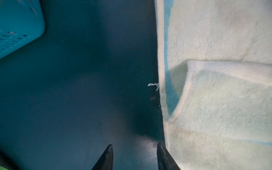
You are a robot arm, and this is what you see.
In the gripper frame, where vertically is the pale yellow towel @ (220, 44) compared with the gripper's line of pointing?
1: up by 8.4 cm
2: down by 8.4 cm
1
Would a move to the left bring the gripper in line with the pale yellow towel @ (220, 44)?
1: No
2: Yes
1
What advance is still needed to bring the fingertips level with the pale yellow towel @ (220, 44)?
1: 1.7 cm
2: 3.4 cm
2
